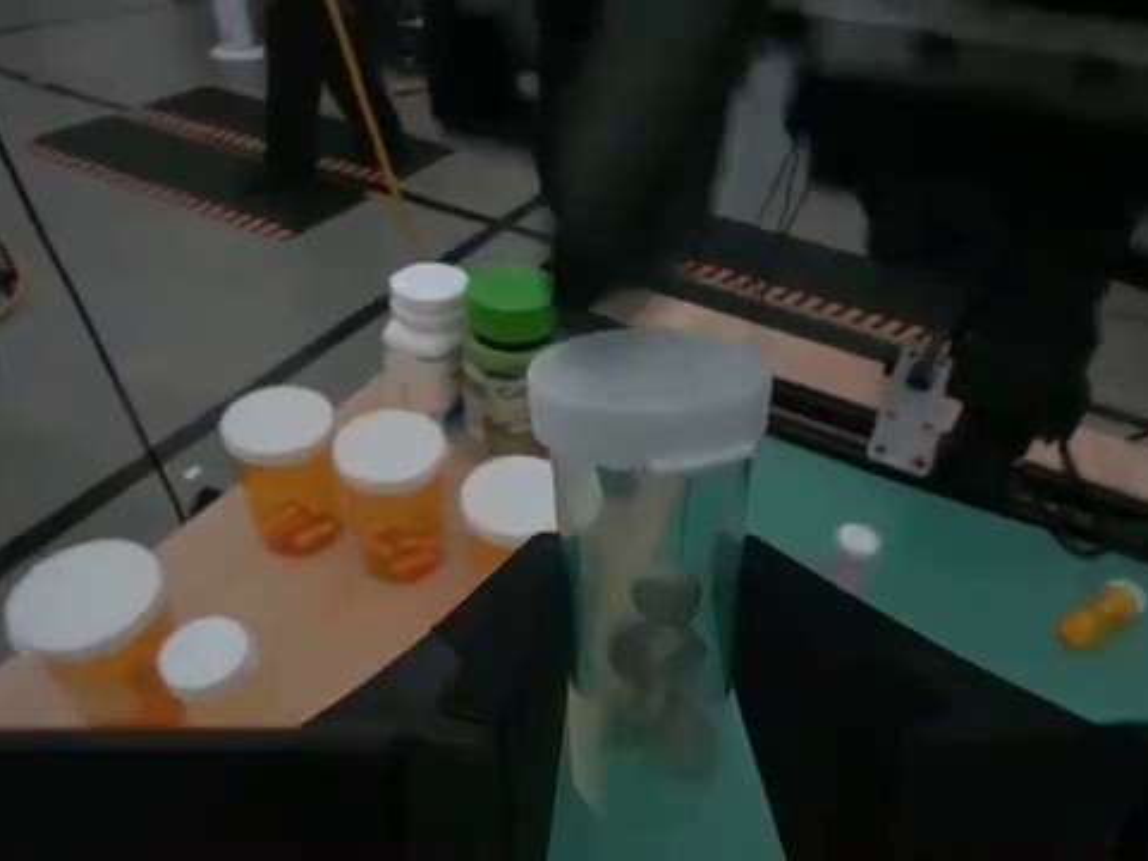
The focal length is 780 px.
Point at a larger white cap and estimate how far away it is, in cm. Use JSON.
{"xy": [646, 395], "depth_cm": 8.5}
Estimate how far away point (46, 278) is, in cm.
235.7
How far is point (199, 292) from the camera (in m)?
2.33
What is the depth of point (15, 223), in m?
2.62
